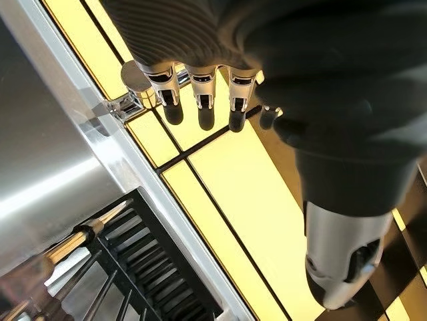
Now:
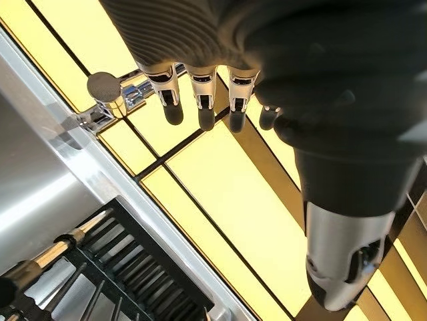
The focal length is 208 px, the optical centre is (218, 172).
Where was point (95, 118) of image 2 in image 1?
[124, 107]
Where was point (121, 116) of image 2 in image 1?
[150, 106]
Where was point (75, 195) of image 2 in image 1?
[98, 181]
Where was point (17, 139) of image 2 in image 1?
[50, 120]
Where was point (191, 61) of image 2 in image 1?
on the gripper
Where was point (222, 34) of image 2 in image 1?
on the gripper
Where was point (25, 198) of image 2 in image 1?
[51, 178]
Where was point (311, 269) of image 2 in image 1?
on the gripper
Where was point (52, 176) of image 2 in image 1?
[79, 159]
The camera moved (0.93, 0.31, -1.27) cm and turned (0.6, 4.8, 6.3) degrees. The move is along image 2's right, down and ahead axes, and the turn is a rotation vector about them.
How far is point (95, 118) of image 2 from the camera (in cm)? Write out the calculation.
Same point in image 1: (124, 107)
Lens distortion: small
With the camera's turn undone = (124, 107) rotated by (-0.6, -4.8, -6.3) degrees = (96, 119)
Shift in x = 96 − 95 = 1 px, too small to triangulate
Depth by eye ≈ 37.1 cm
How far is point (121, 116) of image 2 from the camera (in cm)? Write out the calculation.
Same point in image 1: (150, 106)
Lens distortion: small
With the camera's turn undone = (150, 106) rotated by (-0.6, -4.8, -6.3) degrees = (123, 115)
Shift in x = 123 − 121 = 2 px, too small to triangulate
Depth by eye ≈ 38.9 cm
